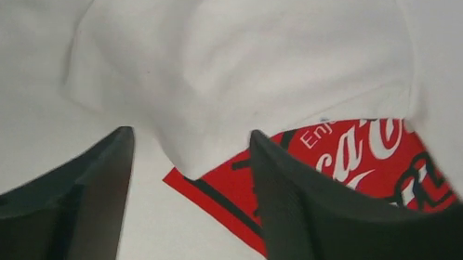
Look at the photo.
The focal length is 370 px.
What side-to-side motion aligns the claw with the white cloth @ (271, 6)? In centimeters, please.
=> Right by 4.9 cm.
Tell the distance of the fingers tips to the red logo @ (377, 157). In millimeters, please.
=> 204 mm.
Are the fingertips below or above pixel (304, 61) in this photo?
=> Below.
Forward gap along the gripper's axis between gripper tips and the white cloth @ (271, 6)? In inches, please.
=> 3.9 in.
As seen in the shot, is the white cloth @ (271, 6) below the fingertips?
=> No.
